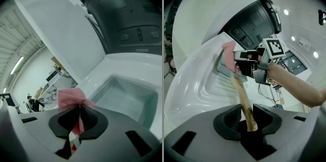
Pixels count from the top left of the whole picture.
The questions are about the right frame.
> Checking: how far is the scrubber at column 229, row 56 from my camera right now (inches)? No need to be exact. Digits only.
5
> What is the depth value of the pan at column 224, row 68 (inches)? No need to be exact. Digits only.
6
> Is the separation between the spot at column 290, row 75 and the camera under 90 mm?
No
